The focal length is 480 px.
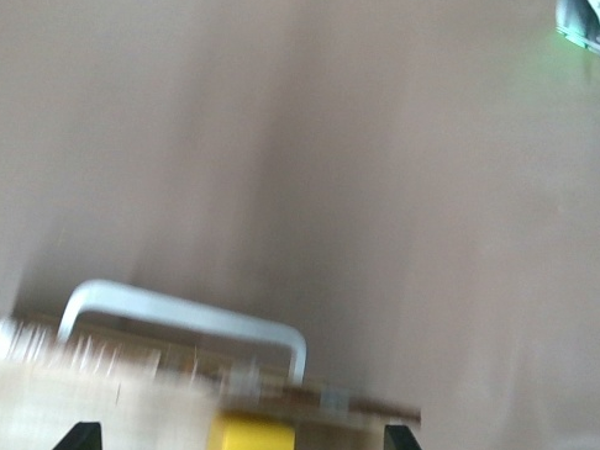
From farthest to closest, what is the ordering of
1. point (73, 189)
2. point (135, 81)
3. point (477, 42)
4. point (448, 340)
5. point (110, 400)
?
point (477, 42) → point (448, 340) → point (135, 81) → point (73, 189) → point (110, 400)

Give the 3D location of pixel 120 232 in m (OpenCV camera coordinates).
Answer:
(-0.174, 0.007, 0.455)

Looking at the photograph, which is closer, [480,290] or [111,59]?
[111,59]

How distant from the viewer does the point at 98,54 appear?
18.34 inches

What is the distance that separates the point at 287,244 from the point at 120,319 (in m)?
0.186

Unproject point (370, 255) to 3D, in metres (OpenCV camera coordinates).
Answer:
(0.080, 0.036, 0.546)

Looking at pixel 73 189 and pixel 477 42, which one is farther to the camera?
pixel 477 42

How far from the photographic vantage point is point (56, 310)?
0.425 metres

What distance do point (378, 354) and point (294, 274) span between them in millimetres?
133

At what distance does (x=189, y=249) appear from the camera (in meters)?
0.476

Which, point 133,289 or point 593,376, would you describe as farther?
point 593,376

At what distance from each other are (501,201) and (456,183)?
0.233 feet

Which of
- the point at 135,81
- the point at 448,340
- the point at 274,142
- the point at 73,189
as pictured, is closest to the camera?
the point at 73,189

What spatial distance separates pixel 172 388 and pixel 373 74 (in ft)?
1.355

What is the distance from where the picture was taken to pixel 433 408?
548mm

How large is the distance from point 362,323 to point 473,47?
37.8cm

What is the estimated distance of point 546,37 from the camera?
26.47 inches

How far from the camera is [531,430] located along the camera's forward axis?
591 millimetres

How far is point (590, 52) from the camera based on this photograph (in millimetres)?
699

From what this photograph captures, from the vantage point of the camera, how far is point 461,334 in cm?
57.3

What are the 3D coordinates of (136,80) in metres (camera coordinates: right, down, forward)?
(-0.163, -0.143, 0.475)

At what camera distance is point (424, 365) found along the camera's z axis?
1.809ft

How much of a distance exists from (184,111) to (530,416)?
1.796 ft
